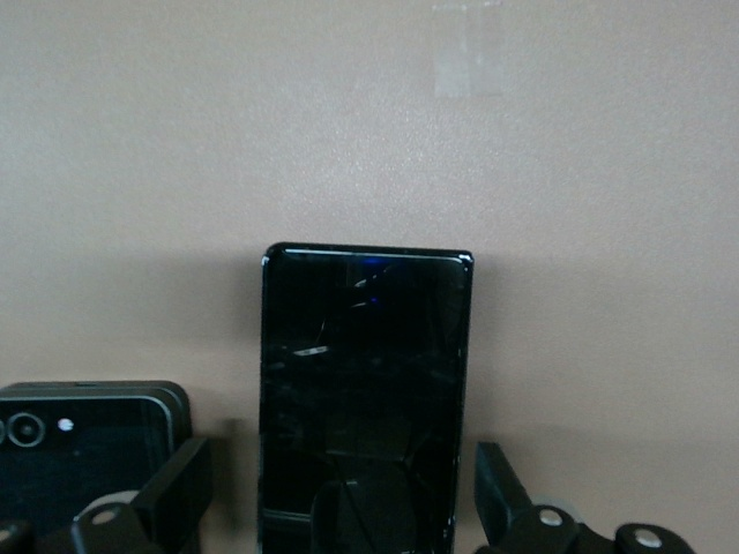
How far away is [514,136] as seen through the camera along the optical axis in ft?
0.50

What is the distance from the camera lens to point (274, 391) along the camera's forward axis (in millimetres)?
150

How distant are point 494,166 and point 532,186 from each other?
0.01m

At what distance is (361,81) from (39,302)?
5.54 inches

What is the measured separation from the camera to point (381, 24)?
0.15m

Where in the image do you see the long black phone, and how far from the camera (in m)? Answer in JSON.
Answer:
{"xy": [364, 381], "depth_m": 0.149}

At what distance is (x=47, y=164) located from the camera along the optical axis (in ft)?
0.51

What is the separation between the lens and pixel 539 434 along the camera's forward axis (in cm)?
16.7

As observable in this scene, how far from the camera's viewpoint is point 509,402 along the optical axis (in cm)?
16.6

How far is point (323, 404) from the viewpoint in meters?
0.15

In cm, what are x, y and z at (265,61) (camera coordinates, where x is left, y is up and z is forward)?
(3.7, 7.5, 15.1)

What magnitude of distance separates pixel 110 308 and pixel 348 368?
0.298ft

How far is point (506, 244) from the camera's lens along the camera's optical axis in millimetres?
158

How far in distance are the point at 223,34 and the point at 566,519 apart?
17.5 centimetres

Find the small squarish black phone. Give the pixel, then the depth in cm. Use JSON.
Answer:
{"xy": [81, 444], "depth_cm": 15.5}

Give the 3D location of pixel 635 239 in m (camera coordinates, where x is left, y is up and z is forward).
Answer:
(-0.093, 0.015, 0.158)
